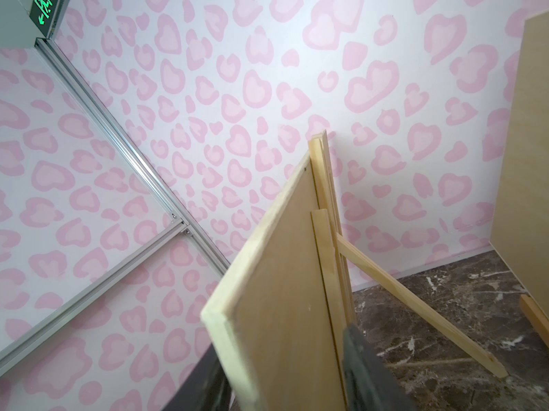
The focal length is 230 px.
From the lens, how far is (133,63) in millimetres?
591

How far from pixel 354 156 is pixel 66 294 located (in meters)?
0.649

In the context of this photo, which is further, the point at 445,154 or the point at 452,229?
the point at 452,229

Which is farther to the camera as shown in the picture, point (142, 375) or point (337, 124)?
point (142, 375)

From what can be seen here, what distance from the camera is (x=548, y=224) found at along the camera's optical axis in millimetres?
240

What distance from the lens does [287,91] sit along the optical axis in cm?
48.7

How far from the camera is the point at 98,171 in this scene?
2.040 feet

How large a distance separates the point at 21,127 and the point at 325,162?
70.2 cm

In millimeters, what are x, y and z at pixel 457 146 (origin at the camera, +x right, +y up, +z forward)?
(338, 102, 407)

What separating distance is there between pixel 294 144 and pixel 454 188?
336mm

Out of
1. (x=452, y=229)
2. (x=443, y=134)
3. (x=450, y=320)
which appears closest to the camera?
(x=450, y=320)

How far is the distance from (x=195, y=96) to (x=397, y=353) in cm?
65.6

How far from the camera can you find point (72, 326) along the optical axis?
0.475 m

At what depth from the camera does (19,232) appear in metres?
0.477

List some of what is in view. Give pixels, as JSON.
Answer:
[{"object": "easel rail", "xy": [327, 249]}]

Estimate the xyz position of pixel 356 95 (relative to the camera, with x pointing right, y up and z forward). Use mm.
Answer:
(161, 199, 440)

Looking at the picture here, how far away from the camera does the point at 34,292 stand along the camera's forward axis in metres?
0.459

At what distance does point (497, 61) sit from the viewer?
34.5cm
